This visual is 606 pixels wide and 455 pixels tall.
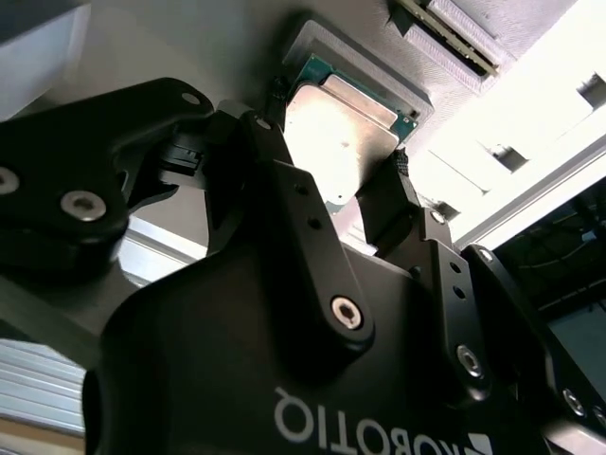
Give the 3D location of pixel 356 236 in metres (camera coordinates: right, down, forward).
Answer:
(0.031, 0.006, 0.213)

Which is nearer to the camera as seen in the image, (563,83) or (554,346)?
(554,346)

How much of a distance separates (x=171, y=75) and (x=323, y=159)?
69 mm

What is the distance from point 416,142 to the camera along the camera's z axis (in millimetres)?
166

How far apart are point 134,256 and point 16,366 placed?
221 millimetres

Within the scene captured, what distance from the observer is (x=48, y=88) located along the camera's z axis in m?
0.141

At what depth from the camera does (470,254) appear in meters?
0.124

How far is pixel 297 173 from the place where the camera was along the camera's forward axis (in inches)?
3.89

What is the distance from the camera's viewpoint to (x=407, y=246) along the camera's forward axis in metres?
0.123

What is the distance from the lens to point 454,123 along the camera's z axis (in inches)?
6.40

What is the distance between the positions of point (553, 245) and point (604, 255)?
207 millimetres

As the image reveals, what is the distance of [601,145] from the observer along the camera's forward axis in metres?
0.167

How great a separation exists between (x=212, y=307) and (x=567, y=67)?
6.45 inches

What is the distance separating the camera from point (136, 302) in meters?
0.062

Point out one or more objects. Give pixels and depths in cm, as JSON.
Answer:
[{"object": "cpu", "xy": [343, 131], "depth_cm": 14.7}]

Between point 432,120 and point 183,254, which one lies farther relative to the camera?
point 183,254

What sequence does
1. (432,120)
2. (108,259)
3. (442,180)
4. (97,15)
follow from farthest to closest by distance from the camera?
(442,180) → (432,120) → (97,15) → (108,259)

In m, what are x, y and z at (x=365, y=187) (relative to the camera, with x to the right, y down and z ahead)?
(0.028, -0.017, 0.166)
